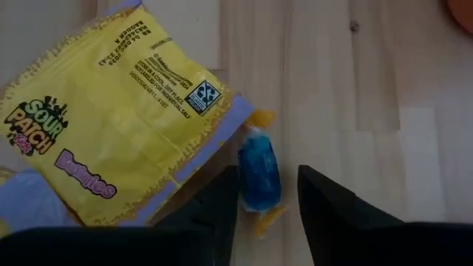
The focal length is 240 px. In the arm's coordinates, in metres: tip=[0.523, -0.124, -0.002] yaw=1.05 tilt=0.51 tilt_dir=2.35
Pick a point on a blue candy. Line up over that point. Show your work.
Blue candy: at (259, 176)
Spot straight below the gripper: (261, 175)
Offset right in the picture ≈ -0.002 m
Offset up in the picture ≈ 0.000 m
Picture right, in the arm's axes = (cos(yaw), sin(yaw)) = (cos(1.05), sin(1.05)) = (0.498, 0.867)
Picture up, in the arm's axes = (-sin(yaw), cos(yaw)) = (-0.867, 0.498)
Move = offset right × picture right + offset up × picture up = -0.002 × (0.498, 0.867) + 0.000 × (-0.867, 0.498) = (-0.001, -0.002) m
Goal = tip + move = (0.523, -0.124) + (-0.001, -0.002) = (0.522, -0.126) m
Length of the move = √((-0.001)² + (-0.002)²) = 0.002 m
Lined up to begin with (within 0.02 m)? 0.002 < 0.02, so yes
